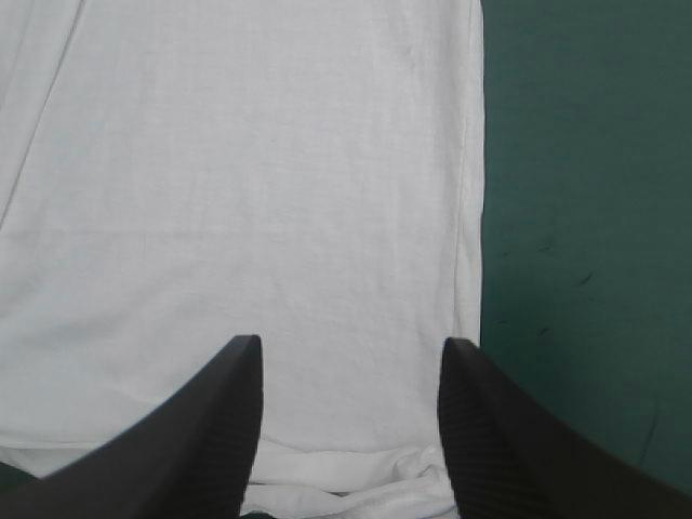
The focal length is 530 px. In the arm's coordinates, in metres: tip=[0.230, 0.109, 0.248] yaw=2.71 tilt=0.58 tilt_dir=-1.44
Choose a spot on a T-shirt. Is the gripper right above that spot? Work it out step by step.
T-shirt: pixel (239, 195)
Going straight down, the gripper lands at: (450, 335)
Gap right in the image ≈ -0.122 m
Gap up in the image ≈ 0.077 m
Image right, in the arm's axes = (cos(yaw), sin(yaw)) = (cos(2.71), sin(2.71)) = (-0.908, 0.418)
Image up, in the arm's axes = (-sin(yaw), cos(yaw)) = (-0.418, -0.908)
Move = gap right × image right + gap up × image up = -0.122 × (-0.908, 0.418) + 0.077 × (-0.418, -0.908) = (0.079, -0.121) m
Target = tip + move = (0.230, 0.109) + (0.079, -0.121) = (0.309, -0.012) m
Distance to move = √(0.079² + (-0.121)²) = 0.145 m
Lined up (within 0.02 m)? 0.145 ≥ 0.02, so no
